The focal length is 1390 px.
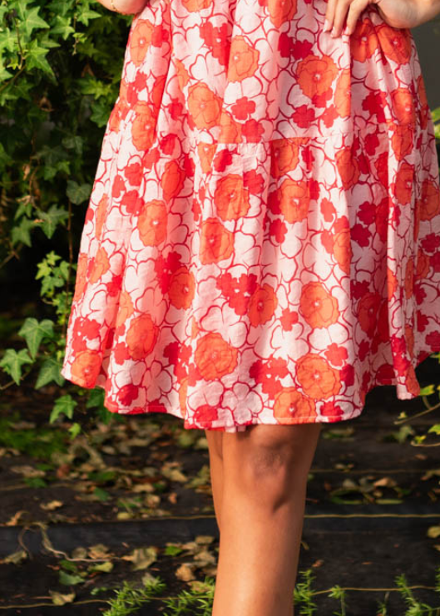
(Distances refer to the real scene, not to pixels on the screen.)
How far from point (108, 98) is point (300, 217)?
1.31m

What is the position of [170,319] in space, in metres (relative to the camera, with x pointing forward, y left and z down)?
(2.13, 0.08, 0.02)

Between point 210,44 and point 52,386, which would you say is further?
point 52,386

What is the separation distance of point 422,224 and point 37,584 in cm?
141

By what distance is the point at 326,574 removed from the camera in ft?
10.3

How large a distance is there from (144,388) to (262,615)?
37cm

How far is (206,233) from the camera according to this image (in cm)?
200

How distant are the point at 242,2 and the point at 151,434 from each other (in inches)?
88.6

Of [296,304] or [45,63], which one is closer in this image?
[296,304]

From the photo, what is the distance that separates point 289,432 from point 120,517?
149cm

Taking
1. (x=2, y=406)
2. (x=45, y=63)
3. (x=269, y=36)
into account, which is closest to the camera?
(x=269, y=36)

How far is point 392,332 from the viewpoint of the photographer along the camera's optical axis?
6.88 feet

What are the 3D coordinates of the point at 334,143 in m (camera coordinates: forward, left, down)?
(1.98, -0.16, -0.23)

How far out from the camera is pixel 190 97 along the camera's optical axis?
2005mm

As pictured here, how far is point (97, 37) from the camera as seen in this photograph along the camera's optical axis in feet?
10.3

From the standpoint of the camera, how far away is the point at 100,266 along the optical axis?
2.14 metres

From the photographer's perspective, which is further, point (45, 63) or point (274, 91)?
point (45, 63)

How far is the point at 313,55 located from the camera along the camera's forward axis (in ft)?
6.58

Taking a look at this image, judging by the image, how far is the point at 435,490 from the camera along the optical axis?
3590 millimetres

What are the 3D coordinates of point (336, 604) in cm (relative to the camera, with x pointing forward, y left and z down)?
(301, -25, 62)

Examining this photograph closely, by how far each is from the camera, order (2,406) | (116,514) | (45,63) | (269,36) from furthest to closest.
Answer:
(2,406), (116,514), (45,63), (269,36)

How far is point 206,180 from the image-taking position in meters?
2.01

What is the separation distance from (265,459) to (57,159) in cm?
138
